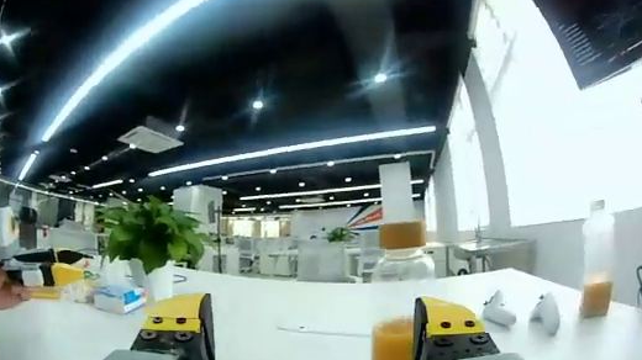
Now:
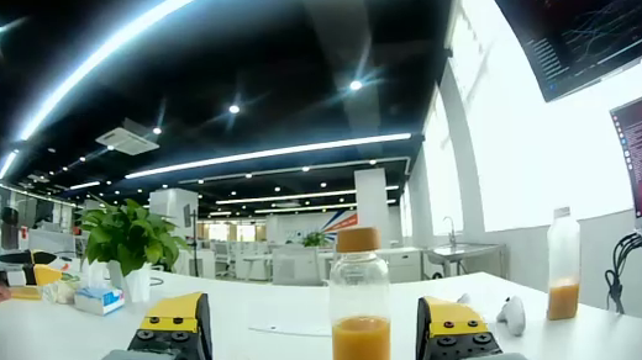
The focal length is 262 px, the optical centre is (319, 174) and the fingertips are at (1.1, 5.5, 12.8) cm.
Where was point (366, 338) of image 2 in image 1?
[406, 338]
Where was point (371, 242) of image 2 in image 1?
[417, 238]
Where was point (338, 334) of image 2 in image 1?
[377, 334]
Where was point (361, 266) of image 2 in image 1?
[402, 264]
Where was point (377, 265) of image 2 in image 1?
[422, 262]
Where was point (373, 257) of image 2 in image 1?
[419, 253]
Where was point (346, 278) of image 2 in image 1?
[382, 275]
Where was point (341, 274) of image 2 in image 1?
[379, 271]
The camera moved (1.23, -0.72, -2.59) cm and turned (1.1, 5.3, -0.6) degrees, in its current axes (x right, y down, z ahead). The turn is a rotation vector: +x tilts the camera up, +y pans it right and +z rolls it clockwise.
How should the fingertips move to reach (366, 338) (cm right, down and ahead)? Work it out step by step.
Match in image 1: (406, 338)
Lens distortion: too large to triangulate
Estimated depth ≈ 22.8 cm
Right of the camera ≈ 4.7 cm
Down from the camera ≈ 16.9 cm
Offset = (right, down, depth) - fingertips = (4.7, 16.9, 22.8) - (1.1, 5.5, 12.8) = (3.6, 11.4, 10.0) cm
Would the fingertips close on that exact spot? no
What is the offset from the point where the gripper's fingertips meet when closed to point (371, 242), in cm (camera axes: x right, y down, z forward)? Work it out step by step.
Match in image 1: (417, 238)
Lens distortion: too large to triangulate
Estimated depth ≈ 26.0 cm
Right of the camera ≈ 5.3 cm
Down from the camera ≈ 7.0 cm
Offset = (right, down, depth) - fingertips = (5.3, 7.0, 26.0) - (1.1, 5.5, 12.8) = (4.2, 1.5, 13.2) cm
Would the fingertips close on that exact spot? no
